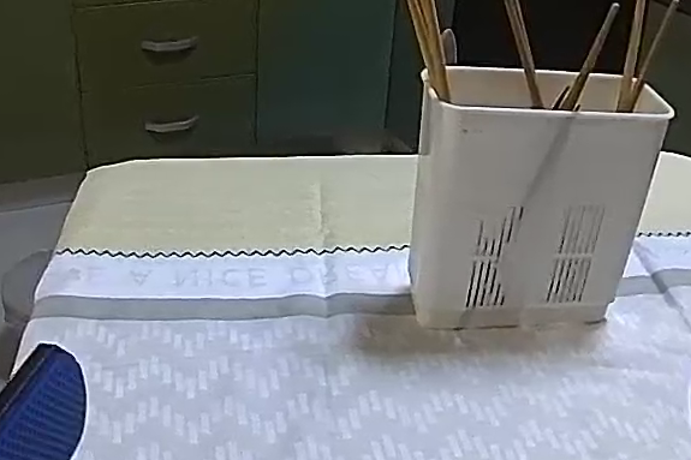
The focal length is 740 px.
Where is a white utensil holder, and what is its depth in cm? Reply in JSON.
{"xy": [529, 198], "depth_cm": 42.1}
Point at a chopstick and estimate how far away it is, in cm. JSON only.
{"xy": [576, 90], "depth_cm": 39.2}
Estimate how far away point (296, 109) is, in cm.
205.9
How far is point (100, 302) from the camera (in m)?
0.457
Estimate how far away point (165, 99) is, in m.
1.851
